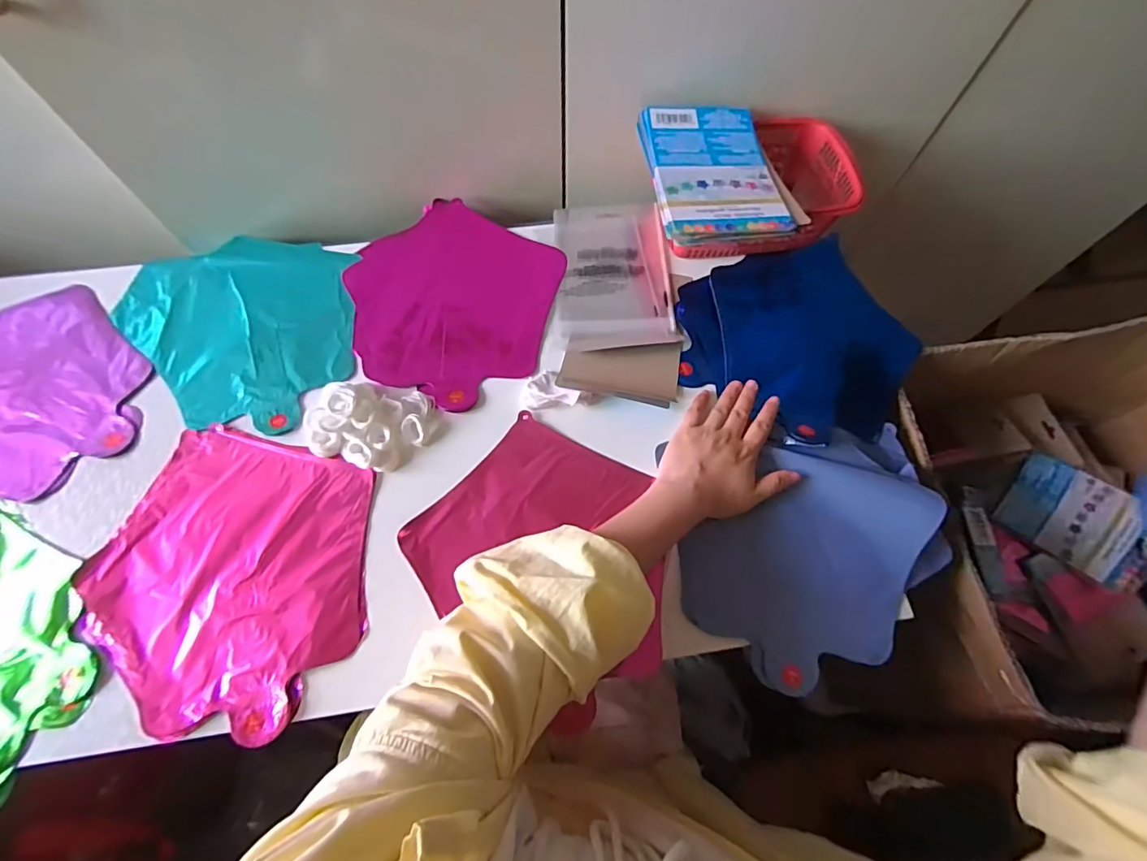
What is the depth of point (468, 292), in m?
0.543
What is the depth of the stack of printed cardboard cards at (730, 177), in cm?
50.0
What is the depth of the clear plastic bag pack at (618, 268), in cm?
56.8
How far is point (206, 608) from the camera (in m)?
0.423
